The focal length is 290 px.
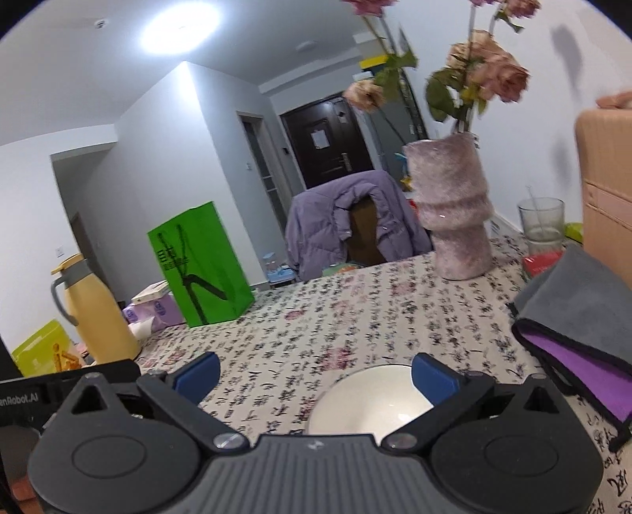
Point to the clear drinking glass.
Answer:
[541, 221]

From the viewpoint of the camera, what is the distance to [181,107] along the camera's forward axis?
2491 mm

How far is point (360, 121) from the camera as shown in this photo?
418.3 centimetres

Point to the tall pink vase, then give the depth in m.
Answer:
(454, 209), 0.414 m

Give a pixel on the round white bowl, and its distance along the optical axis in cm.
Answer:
(369,399), 26.3 cm

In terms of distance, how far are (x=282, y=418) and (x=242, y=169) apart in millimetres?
3260

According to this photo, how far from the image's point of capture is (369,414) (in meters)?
0.258

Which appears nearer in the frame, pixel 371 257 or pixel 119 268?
pixel 371 257

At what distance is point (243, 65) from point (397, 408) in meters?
4.229

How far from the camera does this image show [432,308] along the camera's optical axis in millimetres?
428

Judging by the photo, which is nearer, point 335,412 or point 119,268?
point 335,412

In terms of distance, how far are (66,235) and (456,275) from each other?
130.35 inches

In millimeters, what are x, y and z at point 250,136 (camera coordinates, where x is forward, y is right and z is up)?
(3548, -900, 2025)

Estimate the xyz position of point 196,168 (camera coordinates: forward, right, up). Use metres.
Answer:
(2.756, -1.278, 1.246)

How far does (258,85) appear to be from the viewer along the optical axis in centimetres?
393.2

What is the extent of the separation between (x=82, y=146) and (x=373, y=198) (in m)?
3.467

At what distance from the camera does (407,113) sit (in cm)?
248.9

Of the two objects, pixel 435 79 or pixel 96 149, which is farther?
pixel 96 149

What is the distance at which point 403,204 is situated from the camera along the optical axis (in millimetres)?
1139

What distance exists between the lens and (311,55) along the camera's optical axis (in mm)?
3322
